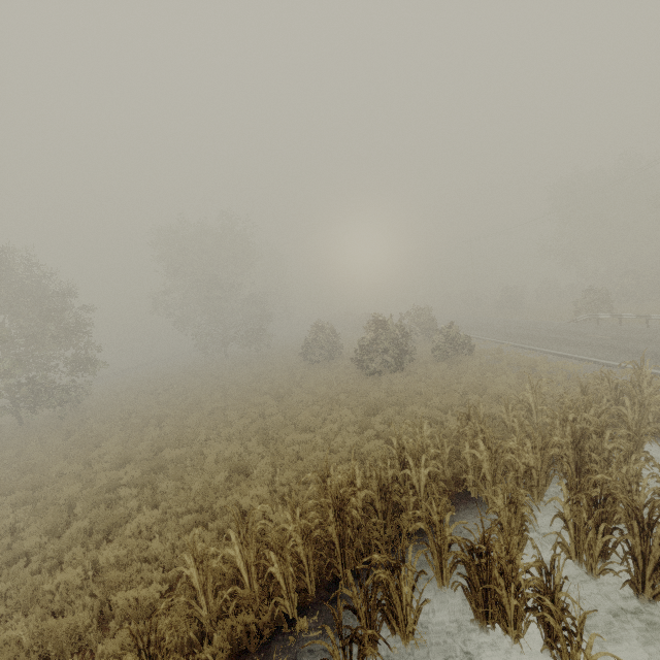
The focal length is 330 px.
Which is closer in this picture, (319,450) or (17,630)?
(17,630)

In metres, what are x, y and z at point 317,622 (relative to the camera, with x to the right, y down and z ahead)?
(-0.21, 4.77, 5.39)

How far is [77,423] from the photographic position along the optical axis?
812 inches

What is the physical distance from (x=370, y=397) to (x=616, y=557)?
10715mm

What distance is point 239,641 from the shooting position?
5094mm

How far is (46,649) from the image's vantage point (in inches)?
206

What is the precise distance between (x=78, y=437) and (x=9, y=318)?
33.1 feet

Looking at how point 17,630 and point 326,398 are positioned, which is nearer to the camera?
point 17,630

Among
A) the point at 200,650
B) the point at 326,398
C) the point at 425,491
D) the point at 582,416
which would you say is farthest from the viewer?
the point at 326,398

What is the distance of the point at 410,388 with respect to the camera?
1611 centimetres

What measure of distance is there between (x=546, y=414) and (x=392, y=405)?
614cm

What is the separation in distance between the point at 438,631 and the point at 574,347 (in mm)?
18570

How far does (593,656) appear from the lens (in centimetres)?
367

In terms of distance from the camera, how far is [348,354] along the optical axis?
29.4m

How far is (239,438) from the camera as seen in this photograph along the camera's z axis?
13.5 m

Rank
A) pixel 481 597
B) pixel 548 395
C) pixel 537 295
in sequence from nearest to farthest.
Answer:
pixel 481 597, pixel 548 395, pixel 537 295

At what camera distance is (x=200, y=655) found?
4.81 m

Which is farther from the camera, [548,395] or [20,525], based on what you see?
[548,395]

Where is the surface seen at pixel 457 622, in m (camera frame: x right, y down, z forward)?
(1.99, 4.56, 5.15)
